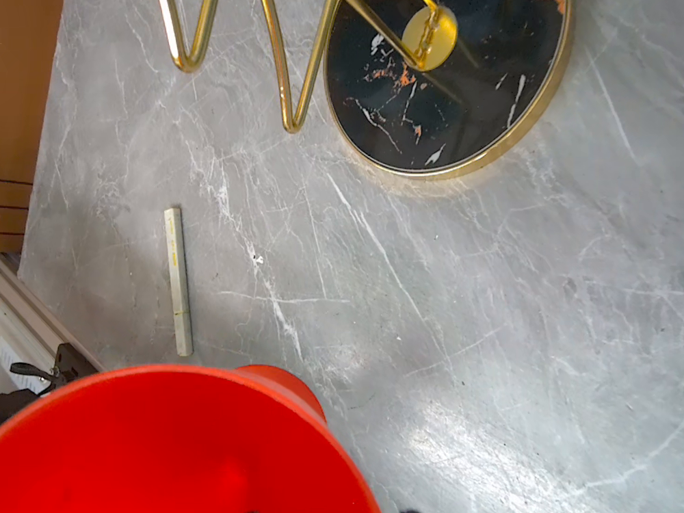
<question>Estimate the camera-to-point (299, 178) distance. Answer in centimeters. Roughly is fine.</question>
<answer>36 cm</answer>
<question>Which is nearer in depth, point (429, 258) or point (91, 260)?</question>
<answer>point (429, 258)</answer>
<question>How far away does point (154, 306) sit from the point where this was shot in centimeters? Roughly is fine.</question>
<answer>46 cm</answer>
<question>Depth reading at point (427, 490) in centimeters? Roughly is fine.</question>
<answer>31 cm</answer>
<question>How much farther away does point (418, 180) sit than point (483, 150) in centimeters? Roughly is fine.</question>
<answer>4 cm</answer>
